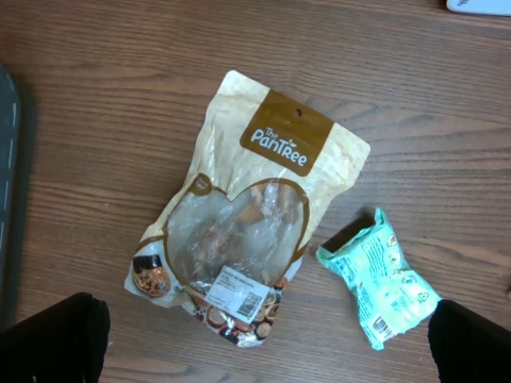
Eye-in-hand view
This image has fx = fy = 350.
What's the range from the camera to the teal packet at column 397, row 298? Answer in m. approx. 0.311 m
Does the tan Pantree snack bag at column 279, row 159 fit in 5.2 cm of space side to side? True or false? false
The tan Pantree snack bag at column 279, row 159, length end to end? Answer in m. approx. 0.217 m
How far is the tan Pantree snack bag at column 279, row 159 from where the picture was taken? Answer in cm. approx. 30.5 cm
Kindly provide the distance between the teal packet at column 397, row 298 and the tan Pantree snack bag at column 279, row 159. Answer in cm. approx. 16.5 cm
